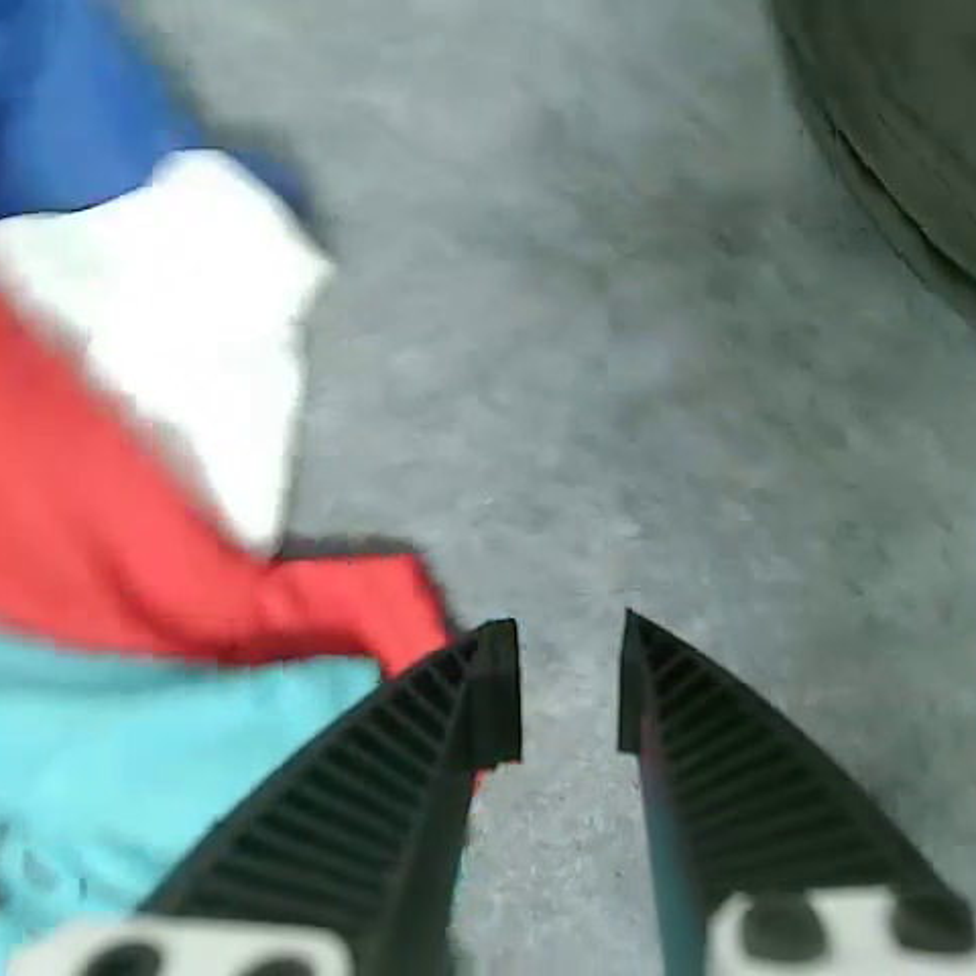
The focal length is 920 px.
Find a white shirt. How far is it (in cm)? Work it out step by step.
Location: (192, 324)
Edge pixels: (112, 400), (295, 224)
Apparent size = √((295 − 112)² + (400 − 224)²) = 254 px
Actual size ≈ 6.7 cm
Distance = focal length × actual size ÷ apparent size = 920 × 6.7 ÷ 254 = 24.3 cm
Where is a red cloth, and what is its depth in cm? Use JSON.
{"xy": [68, 531], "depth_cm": 22.4}
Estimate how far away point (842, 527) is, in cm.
24.9
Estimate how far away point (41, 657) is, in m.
0.23
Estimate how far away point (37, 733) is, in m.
0.22
